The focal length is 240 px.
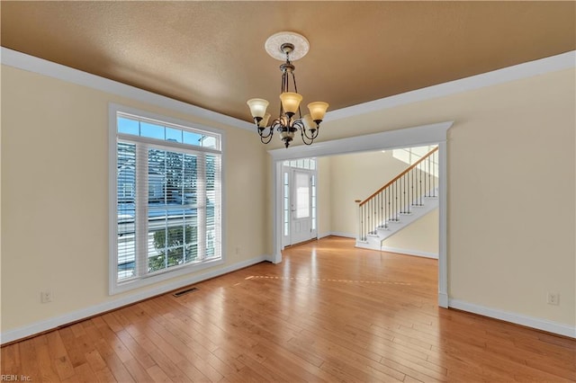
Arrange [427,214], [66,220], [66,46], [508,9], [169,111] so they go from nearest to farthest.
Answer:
[508,9] < [66,46] < [66,220] < [169,111] < [427,214]

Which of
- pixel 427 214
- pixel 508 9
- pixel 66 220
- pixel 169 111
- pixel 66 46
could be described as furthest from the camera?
pixel 427 214

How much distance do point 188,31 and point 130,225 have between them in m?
2.41

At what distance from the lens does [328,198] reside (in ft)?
25.5

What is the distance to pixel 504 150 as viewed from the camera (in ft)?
8.81

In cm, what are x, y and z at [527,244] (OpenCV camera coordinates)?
(252, 56, 256)

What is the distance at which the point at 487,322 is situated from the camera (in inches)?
105

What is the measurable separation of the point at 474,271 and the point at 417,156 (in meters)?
3.92

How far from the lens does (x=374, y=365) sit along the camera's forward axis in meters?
1.98

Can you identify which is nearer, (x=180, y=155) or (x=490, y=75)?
(x=490, y=75)

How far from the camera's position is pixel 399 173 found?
6391mm

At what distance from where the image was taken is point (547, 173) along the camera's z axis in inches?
97.2

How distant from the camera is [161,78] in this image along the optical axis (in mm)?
2846

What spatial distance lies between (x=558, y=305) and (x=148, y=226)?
468 centimetres

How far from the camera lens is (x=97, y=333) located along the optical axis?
8.04 ft

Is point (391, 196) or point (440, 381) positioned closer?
point (440, 381)

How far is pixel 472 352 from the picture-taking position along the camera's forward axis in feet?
7.01

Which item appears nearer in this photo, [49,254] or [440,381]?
[440,381]

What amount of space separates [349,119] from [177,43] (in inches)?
102

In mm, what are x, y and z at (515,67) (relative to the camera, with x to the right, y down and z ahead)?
(2401, -1308, 2572)

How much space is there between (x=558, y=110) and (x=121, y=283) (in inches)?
203

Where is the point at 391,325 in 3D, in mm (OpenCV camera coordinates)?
(1097, 1419, 2568)

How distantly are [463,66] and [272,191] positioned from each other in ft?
11.3
